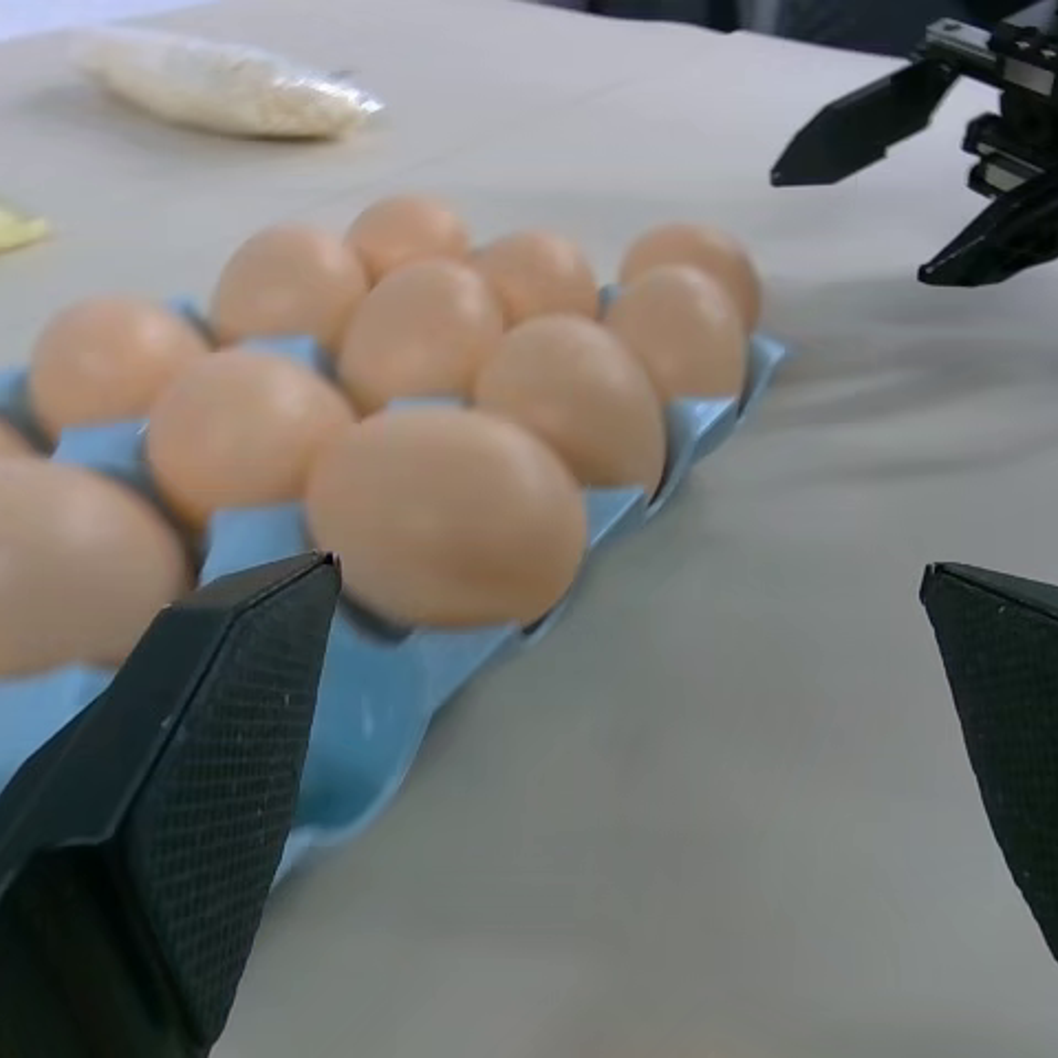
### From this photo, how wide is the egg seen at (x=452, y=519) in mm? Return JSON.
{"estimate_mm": 49}

